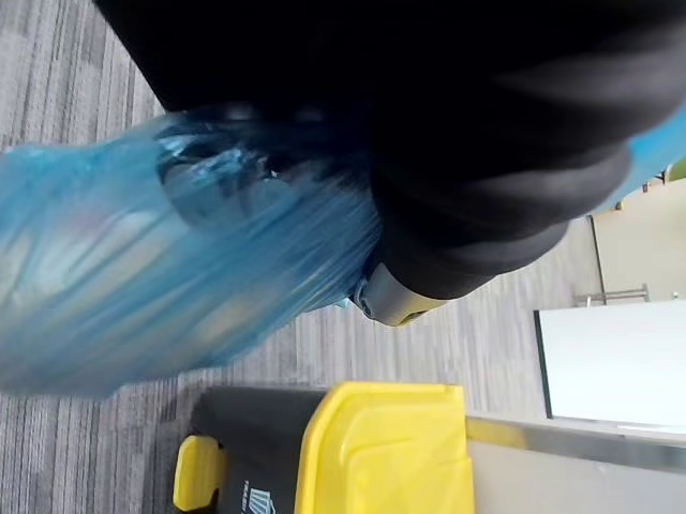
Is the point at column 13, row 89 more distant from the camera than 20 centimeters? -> yes
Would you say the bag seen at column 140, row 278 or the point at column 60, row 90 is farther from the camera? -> The point at column 60, row 90 is more distant.
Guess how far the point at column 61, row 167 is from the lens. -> 7.4 centimeters, roughly.
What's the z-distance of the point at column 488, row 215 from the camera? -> Close to 6.1 centimeters.
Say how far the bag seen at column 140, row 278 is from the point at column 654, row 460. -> 58.1 centimeters or so.
